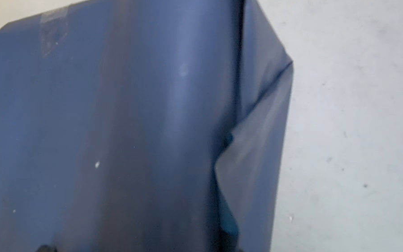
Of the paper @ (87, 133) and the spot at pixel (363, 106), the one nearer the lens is the paper @ (87, 133).
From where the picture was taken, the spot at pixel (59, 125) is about 10.9 cm away.
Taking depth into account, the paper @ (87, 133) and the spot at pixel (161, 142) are 3.8 cm apart.
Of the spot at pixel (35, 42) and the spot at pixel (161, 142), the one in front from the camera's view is the spot at pixel (161, 142).
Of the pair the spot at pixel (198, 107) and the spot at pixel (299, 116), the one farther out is the spot at pixel (299, 116).
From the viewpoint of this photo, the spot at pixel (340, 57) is 13.9 cm away.
